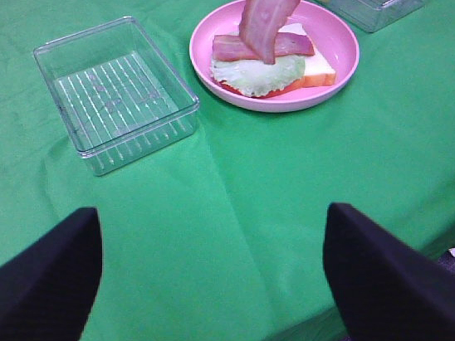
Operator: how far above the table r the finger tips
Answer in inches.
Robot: around 9.6 in
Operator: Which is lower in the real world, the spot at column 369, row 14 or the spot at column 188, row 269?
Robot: the spot at column 188, row 269
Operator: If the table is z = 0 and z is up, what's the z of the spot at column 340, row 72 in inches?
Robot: around 0.6 in
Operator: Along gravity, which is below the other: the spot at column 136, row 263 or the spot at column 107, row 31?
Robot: the spot at column 136, row 263
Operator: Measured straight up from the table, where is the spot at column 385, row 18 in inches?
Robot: around 0.6 in
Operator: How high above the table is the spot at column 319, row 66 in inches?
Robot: around 0.9 in
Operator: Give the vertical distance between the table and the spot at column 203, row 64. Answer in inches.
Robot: around 0.6 in
